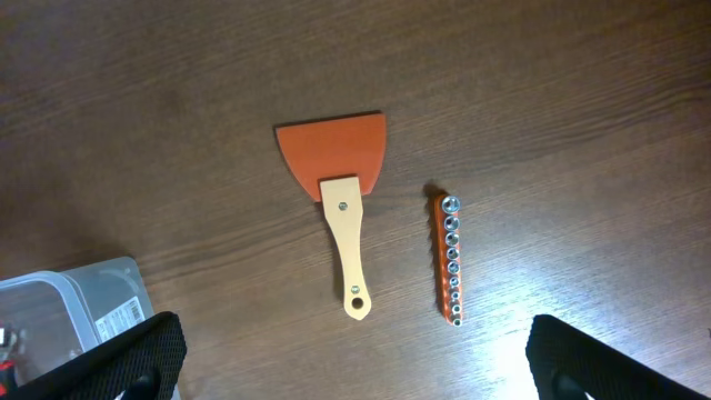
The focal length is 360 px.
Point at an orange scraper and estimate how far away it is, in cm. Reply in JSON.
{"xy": [334, 148], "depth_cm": 32.3}
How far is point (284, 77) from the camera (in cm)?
32.6
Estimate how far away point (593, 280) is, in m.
0.346
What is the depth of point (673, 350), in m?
0.353
